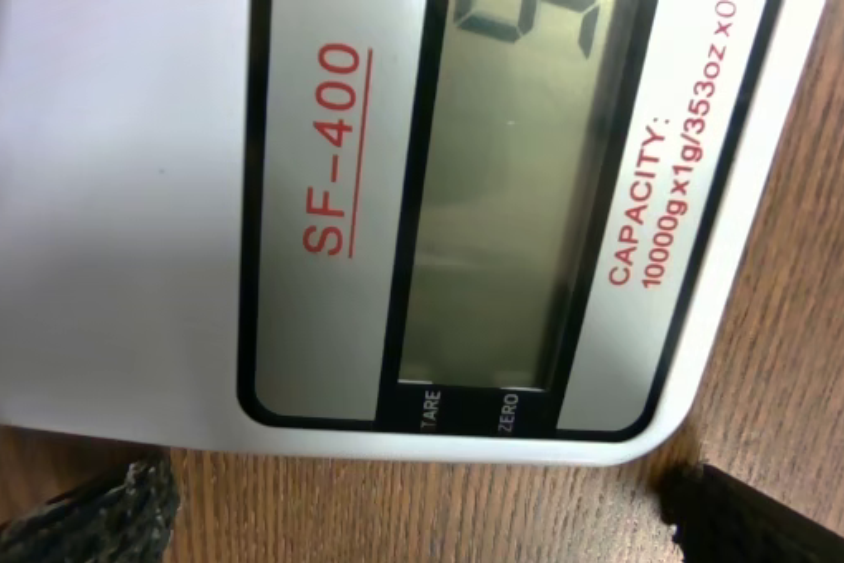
Along the hand's own axes, what displacement gets it to the scale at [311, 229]? A rough figure will do.
1cm to the left, 5cm up, 1cm back
